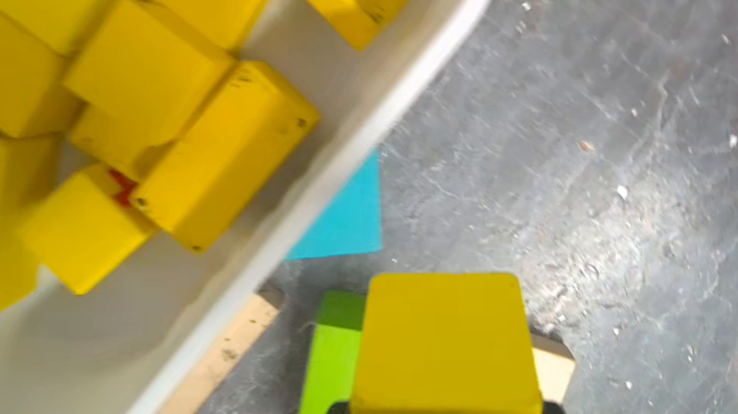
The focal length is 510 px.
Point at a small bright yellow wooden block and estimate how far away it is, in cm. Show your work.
Location: (254, 120)
Opposite edges: (165, 228), (287, 82)
Apparent size = √((287 - 165)² + (228 - 82)²) = 190 px
True size ≈ 6.0 cm
Distance = focal length × true size / apparent size = 510 × 6.0 / 190 = 16.1 cm
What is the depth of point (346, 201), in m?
0.172
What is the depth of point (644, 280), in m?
0.221
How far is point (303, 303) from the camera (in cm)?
20.6
